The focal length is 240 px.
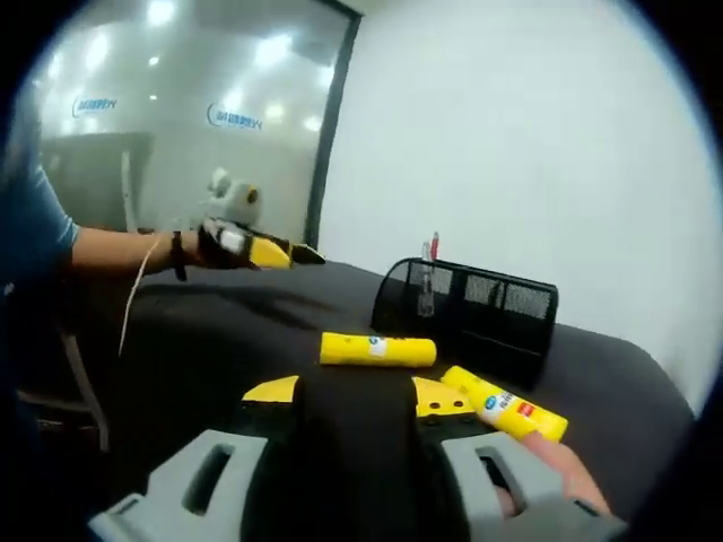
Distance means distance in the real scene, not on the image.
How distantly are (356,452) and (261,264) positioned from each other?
0.215 m

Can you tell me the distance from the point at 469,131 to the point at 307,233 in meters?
0.773

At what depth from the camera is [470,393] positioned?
0.495ft

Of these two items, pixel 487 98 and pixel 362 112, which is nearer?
pixel 487 98

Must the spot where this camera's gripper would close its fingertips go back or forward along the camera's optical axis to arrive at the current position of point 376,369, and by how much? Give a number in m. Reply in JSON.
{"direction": "forward", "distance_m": 0.090}

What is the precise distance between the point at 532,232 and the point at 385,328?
17.80 inches

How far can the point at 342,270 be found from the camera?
0.786m

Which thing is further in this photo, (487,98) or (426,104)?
(426,104)

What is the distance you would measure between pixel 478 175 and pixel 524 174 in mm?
135

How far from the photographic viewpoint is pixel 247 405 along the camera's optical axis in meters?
0.074

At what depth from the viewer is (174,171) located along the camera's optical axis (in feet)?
2.002

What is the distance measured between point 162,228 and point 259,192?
0.638m

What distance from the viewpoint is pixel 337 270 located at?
77.4 cm

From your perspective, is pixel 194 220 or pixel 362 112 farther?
pixel 362 112

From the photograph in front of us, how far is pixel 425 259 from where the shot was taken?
0.383m

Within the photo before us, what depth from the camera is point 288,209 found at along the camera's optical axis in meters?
0.969

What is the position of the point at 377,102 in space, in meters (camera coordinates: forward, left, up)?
(0.791, -0.079, 0.677)

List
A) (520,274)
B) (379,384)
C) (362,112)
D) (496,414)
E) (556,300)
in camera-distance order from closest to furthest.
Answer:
(496,414), (379,384), (556,300), (520,274), (362,112)

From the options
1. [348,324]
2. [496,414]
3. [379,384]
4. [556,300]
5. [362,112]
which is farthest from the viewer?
[362,112]

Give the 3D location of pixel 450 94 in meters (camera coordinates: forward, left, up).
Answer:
(0.582, -0.299, 0.573)

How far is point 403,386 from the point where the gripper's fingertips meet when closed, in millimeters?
86

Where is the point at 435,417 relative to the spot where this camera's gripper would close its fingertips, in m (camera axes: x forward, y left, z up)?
(-0.059, -0.015, 0.004)

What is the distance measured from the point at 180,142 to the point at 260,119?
340mm

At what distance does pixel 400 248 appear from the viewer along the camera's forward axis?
755 millimetres

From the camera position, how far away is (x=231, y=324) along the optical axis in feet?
0.851

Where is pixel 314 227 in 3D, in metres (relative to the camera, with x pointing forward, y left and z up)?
(1.040, 0.193, 0.189)

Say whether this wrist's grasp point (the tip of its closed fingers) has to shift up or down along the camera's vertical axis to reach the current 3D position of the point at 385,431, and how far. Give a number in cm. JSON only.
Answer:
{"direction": "down", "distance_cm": 5.4}
